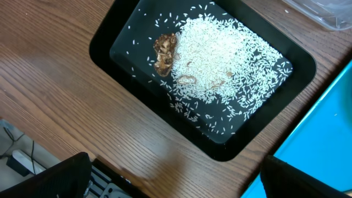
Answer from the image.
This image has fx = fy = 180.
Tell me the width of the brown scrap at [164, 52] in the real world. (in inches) 1.0 in
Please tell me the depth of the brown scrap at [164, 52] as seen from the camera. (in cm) 25.7 cm
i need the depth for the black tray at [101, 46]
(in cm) 27.9 cm
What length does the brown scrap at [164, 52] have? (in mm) 60 mm
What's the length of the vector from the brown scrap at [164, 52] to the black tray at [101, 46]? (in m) 0.103 m
